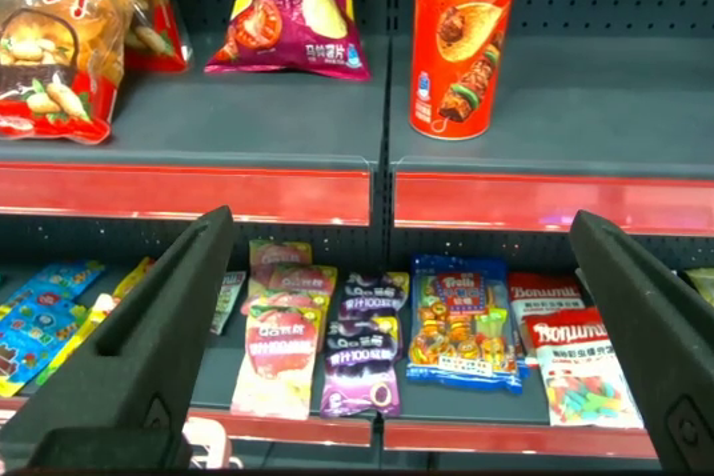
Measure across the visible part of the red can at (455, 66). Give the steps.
Actual span ≈ 6.3 cm
Edges: (411, 64), (498, 69)
Span in pixels = √((498 − 411)² + (69 − 64)²) = 87 px
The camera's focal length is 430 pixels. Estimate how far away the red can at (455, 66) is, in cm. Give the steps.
Distance = focal length × actual span ÷ span in pixels = 430 × 6.3 ÷ 87 = 31.1 cm
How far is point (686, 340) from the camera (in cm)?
8.2
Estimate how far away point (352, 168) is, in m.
0.31
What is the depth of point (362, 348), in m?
0.65
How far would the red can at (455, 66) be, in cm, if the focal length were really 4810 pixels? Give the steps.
Distance = focal length × actual span ÷ span in pixels = 4810 × 6.3 ÷ 87 = 348.3 cm
